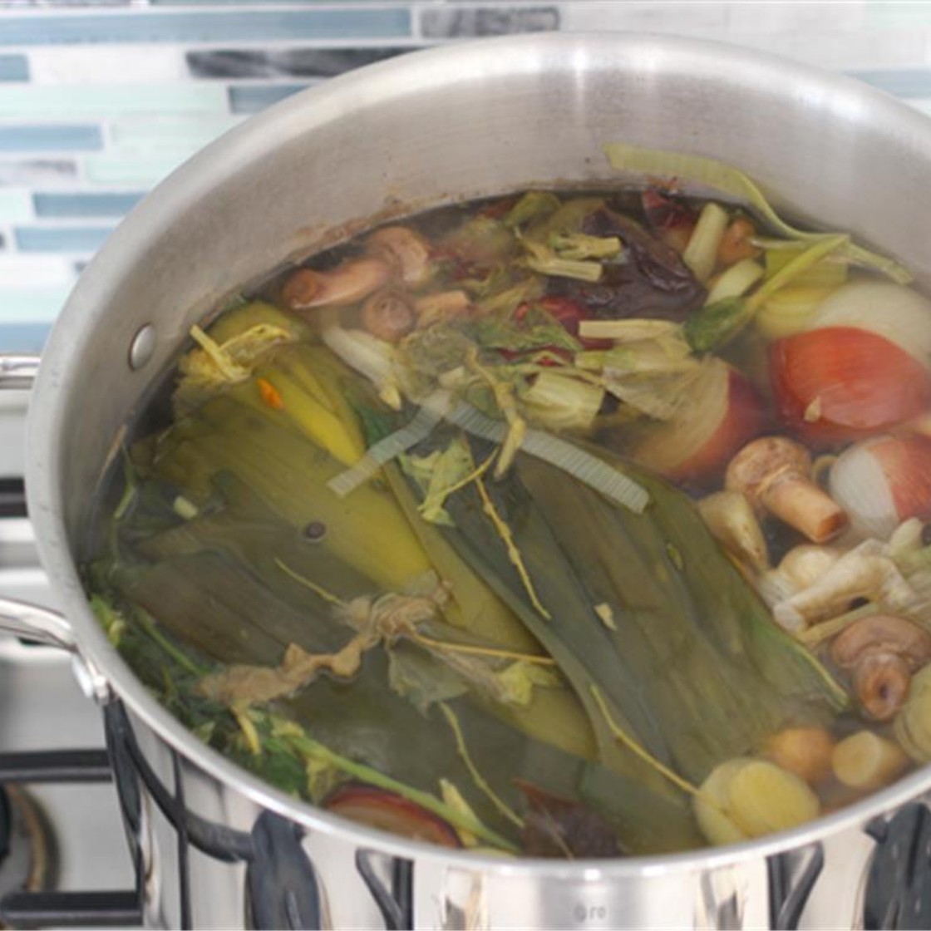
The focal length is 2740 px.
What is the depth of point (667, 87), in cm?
78.0
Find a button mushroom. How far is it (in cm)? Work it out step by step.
Position in the image: (785, 486)
Opposite edges: (740, 450), (839, 532)
Apparent size = sqrt((839 - 740)^2 + (532 - 450)^2) = 129 px
True size: about 3.4 cm
Distance = focal length * true size / apparent size = 2740 * 3.4 / 129 = 72.2 cm
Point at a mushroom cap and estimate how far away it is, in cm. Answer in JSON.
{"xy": [883, 641], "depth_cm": 69.2}
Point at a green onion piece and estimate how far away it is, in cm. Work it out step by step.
Position in the image: (737, 189)
Opposite edges: (608, 143), (913, 277)
Apparent size = sqrt((913 - 608)^2 + (277 - 143)^2) = 333 px
True size: about 9.7 cm
Distance = focal length * true size / apparent size = 2740 * 9.7 / 333 = 79.8 cm
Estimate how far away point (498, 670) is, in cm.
69.4
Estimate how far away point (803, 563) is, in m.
0.71
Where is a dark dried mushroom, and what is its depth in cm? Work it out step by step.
Position in the image: (633, 274)
Opposite edges: (551, 279), (702, 300)
Apparent size = sqrt((702 - 551)^2 + (300 - 279)^2) = 152 px
True size: about 4.4 cm
Distance = focal length * true size / apparent size = 2740 * 4.4 / 152 = 79.3 cm
